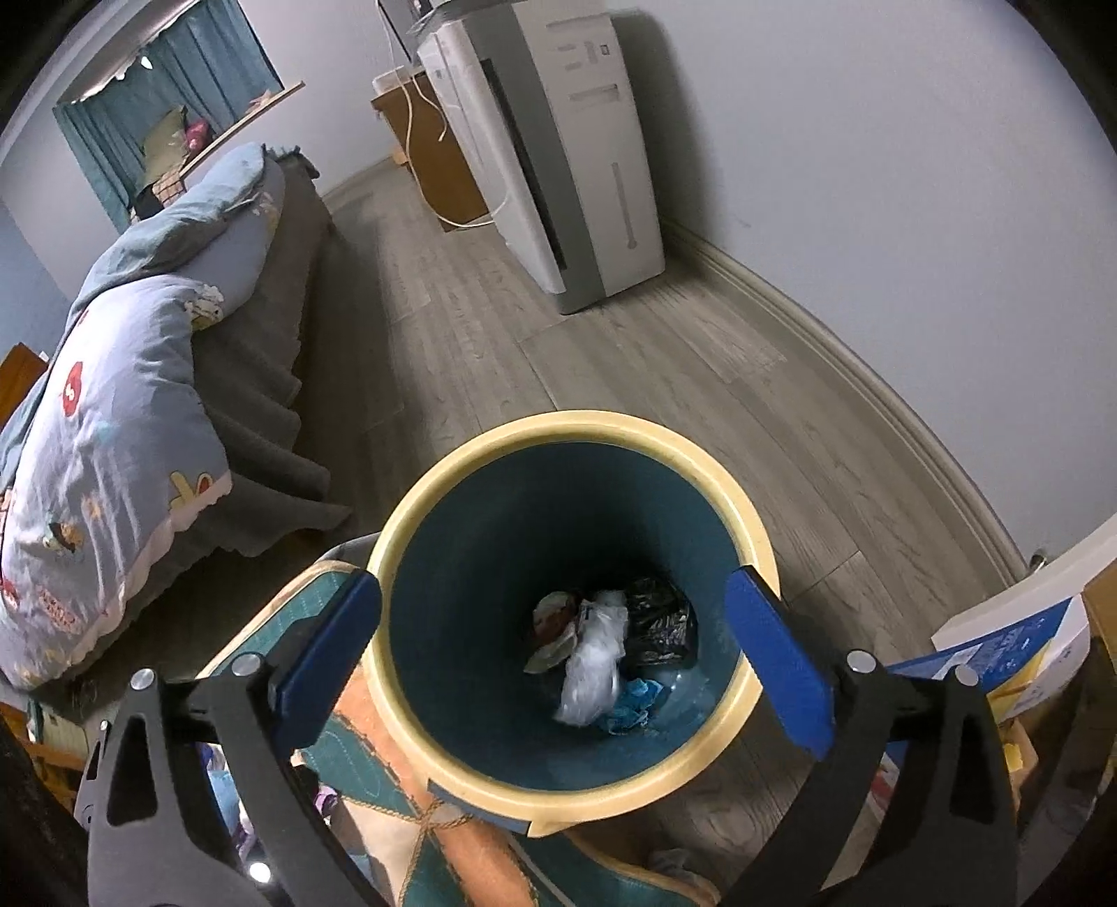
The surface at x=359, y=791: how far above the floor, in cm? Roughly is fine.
23
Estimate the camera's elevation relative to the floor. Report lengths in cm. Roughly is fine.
49
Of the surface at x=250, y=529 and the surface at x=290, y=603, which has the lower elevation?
surface at x=250, y=529
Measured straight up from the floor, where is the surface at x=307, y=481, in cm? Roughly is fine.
12
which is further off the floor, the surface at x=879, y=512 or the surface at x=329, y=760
surface at x=329, y=760
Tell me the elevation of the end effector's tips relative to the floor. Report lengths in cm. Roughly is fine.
37
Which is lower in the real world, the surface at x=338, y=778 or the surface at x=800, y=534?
surface at x=800, y=534
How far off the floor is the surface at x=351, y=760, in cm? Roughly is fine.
23
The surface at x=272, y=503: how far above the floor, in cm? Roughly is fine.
16
